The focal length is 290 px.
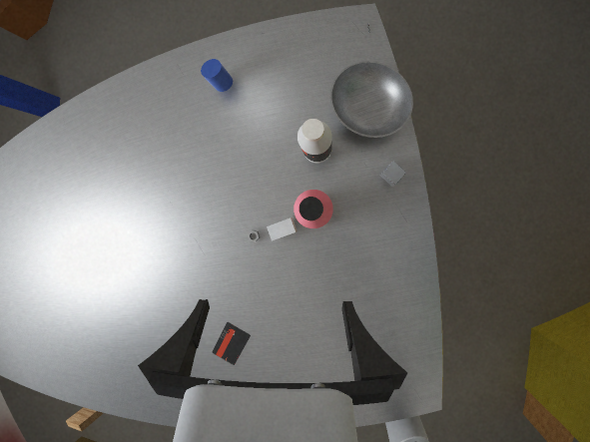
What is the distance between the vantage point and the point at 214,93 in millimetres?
539

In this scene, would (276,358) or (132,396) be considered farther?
(132,396)

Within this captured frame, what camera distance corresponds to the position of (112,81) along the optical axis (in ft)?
1.88

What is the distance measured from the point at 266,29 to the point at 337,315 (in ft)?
1.94

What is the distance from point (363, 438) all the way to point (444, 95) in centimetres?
207.0

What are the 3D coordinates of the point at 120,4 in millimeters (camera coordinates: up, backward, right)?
(1683, -1574, -1377)

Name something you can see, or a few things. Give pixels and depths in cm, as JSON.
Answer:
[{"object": "cylinder", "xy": [217, 75], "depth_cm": 46.9}, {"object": "block", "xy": [282, 228], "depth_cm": 50.6}, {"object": "nut", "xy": [250, 235], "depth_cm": 53.1}, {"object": "bowl", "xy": [371, 99], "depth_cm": 49.8}, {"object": "bottle", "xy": [315, 140], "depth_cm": 39.3}, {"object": "card", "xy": [231, 343], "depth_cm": 55.0}]

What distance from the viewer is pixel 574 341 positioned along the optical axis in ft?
3.17

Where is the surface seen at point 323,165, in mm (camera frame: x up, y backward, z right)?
(100, -518, 52)

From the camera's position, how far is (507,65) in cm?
127.1

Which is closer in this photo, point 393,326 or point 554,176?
point 393,326

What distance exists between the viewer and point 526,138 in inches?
50.39

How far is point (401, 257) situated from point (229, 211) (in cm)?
32.9

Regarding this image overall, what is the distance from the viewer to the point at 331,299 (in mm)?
524

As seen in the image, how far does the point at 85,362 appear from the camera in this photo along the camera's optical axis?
2.011 ft

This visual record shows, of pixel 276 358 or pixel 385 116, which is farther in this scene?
pixel 276 358

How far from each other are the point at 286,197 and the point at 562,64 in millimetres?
2202

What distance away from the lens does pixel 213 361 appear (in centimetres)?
55.8
